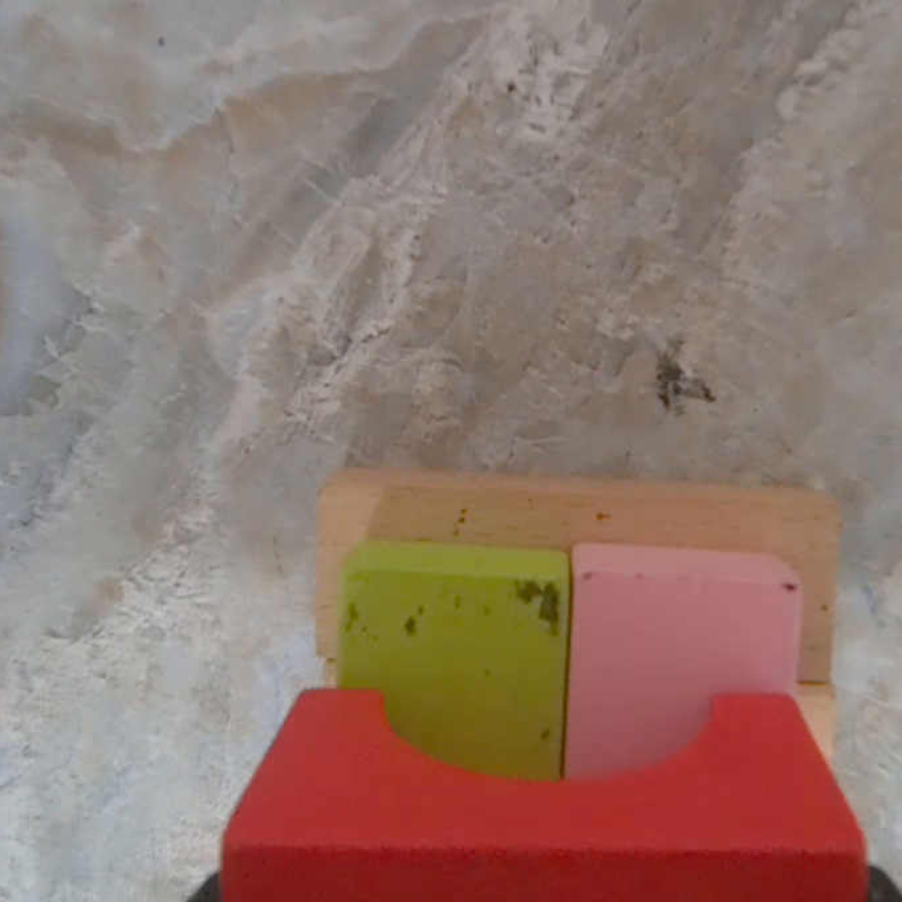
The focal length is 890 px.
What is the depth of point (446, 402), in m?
0.142
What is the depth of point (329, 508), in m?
0.129
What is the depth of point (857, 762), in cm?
14.5
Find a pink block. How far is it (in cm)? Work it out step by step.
Position in the image: (685, 618)
Edge pixels: (569, 660), (796, 669)
Size in the image = sqrt((796 - 569)**2 + (669 - 660)**2) = 227 px
True size ~ 2.9 cm
Depth = focal length * true size / size in the image = 890 * 2.9 / 227 = 11.4 cm
